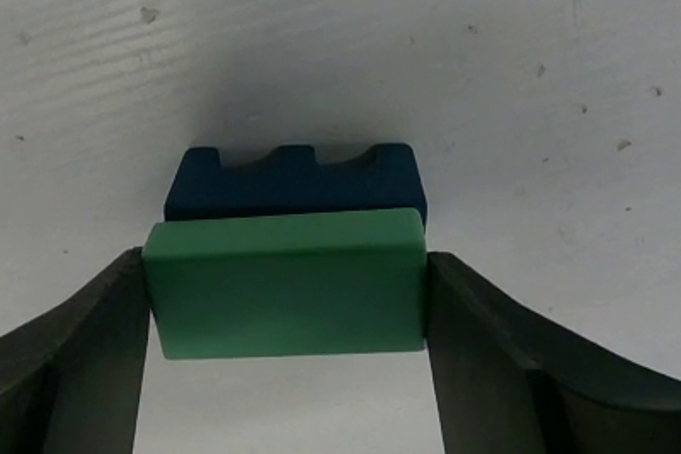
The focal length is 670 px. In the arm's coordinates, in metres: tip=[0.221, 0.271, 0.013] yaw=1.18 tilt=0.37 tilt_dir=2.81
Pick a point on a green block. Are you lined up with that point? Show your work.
Green block: pixel (331, 281)
Where the gripper would land: (291, 240)
Gap right in the image ≈ 0.009 m
Gap up in the image ≈ 0.000 m
Image right, in the arm's axes = (cos(yaw), sin(yaw)) = (cos(1.18), sin(1.18)) = (0.381, 0.925)
Image up, in the arm's axes = (-sin(yaw), cos(yaw)) = (-0.925, 0.381)
Move = gap right × image right + gap up × image up = 0.009 × (0.381, 0.925) + 0.000 × (-0.925, 0.381) = (0.003, 0.008) m
Target = tip + move = (0.221, 0.271) + (0.003, 0.008) = (0.224, 0.279) m
Length of the move = √(0.003² + 0.008²) = 0.009 m
Lined up (within 0.02 m)? 0.009 < 0.02, so yes
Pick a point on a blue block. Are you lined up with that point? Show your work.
Blue block: pixel (286, 182)
Where the gripper would land: (291, 240)
Gap right in the image ≈ -0.001 m
Gap up in the image ≈ 0.008 m
Image right, in the arm's axes = (cos(yaw), sin(yaw)) = (cos(1.18), sin(1.18)) = (0.381, 0.925)
Image up, in the arm's axes = (-sin(yaw), cos(yaw)) = (-0.925, 0.381)
Move = gap right × image right + gap up × image up = -0.001 × (0.381, 0.925) + 0.008 × (-0.925, 0.381) = (-0.008, 0.002) m
Target = tip + move = (0.221, 0.271) + (-0.008, 0.002) = (0.213, 0.273) m
Length of the move = √((-0.008)² + 0.002²) = 0.008 m
Lined up (within 0.02 m)? 0.008 < 0.02, so yes
